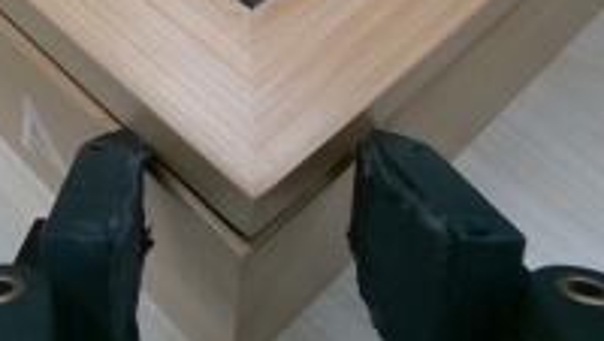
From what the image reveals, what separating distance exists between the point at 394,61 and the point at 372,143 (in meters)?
0.01

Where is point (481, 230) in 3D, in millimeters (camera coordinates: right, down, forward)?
(18, 6, 74)

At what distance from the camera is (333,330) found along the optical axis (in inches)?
6.69

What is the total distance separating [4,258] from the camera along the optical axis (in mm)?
168

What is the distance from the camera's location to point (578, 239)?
193 mm

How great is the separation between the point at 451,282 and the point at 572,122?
15.8cm

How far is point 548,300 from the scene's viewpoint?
7.0 centimetres

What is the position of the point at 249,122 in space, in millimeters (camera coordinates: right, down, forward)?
(-7, -6, 81)

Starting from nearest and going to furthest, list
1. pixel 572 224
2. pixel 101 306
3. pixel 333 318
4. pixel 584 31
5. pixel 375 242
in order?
pixel 101 306, pixel 375 242, pixel 333 318, pixel 572 224, pixel 584 31

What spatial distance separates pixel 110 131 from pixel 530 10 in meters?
0.09

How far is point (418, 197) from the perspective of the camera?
3.12 inches

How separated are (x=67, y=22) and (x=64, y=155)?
0.06 metres

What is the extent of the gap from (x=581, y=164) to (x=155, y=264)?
0.440ft

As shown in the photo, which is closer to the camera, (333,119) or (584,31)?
(333,119)

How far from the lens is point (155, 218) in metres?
0.10

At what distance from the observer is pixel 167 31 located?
8.6 cm

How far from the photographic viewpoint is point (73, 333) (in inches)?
2.72

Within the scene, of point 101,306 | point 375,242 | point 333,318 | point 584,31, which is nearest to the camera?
point 101,306

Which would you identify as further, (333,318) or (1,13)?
(333,318)

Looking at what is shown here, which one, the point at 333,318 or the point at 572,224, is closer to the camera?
the point at 333,318

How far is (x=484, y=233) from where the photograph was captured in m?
0.07

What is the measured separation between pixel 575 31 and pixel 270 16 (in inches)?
6.35

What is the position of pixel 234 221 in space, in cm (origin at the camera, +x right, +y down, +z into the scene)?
(-0.9, 0.7, 8.4)
